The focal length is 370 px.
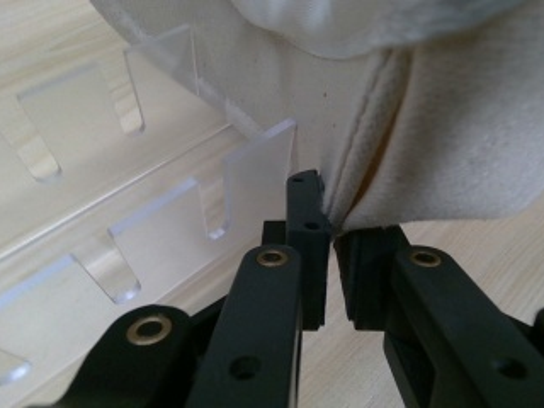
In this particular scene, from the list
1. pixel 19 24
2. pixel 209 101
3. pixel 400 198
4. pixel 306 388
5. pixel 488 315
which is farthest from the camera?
pixel 19 24

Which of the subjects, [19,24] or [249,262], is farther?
[19,24]

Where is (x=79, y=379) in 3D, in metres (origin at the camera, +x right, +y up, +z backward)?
(-0.027, -0.024, -0.053)

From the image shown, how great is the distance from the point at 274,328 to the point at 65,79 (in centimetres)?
12.2

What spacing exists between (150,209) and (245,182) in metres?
0.036

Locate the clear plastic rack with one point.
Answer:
[97,211]

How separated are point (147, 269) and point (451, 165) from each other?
0.345 feet

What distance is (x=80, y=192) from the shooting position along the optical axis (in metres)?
0.178

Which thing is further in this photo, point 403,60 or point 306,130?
point 306,130

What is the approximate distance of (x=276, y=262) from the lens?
0.077 metres

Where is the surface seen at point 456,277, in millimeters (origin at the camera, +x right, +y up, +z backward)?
(36, -14, -68)

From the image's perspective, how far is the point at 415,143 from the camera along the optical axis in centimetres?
6.9

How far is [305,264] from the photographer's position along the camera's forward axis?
0.277 ft

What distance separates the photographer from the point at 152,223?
0.376ft

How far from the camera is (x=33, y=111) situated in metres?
0.135

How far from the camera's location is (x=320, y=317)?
0.087 metres

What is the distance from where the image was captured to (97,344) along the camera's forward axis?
0.195 feet

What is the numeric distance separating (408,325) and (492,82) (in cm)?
4.9
